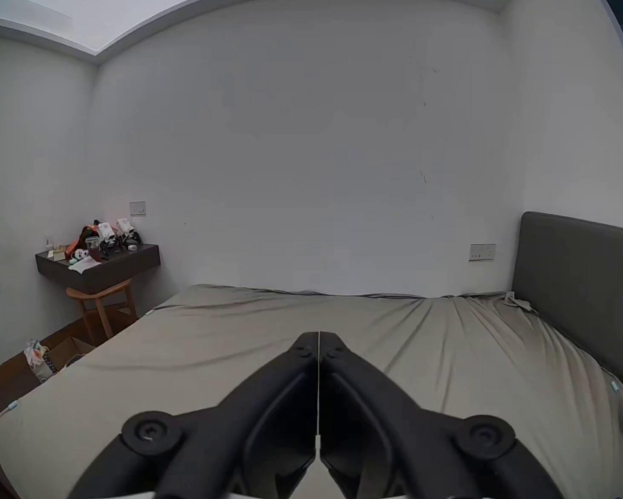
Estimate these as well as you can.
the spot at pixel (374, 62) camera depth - 98.7 centimetres
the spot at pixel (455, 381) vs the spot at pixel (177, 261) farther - The spot at pixel (177, 261)
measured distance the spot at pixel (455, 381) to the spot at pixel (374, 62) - 145.7 centimetres
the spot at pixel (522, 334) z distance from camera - 74.4 centimetres
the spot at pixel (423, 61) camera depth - 94.0 centimetres
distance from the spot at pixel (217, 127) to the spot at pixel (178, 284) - 102.5 centimetres
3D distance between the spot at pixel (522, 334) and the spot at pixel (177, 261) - 192.7 centimetres
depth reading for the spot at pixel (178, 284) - 147.2 centimetres
